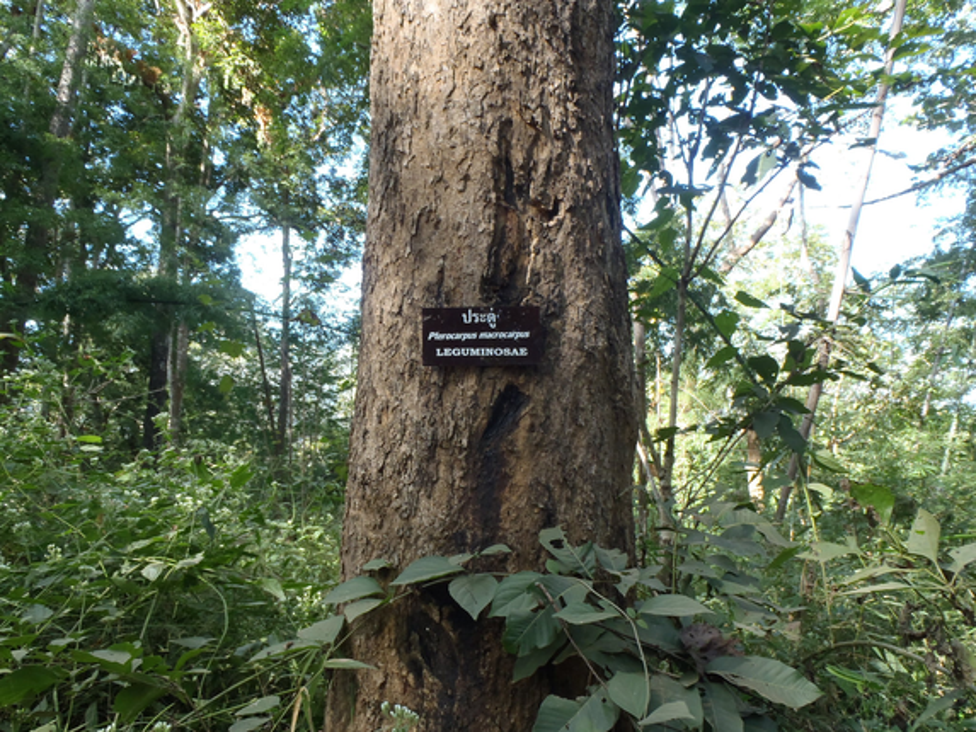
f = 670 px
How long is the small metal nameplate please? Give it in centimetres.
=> about 19.5 cm
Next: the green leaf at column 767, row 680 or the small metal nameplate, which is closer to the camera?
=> the green leaf
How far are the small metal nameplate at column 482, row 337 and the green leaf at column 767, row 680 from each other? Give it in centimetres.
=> about 64.7 cm
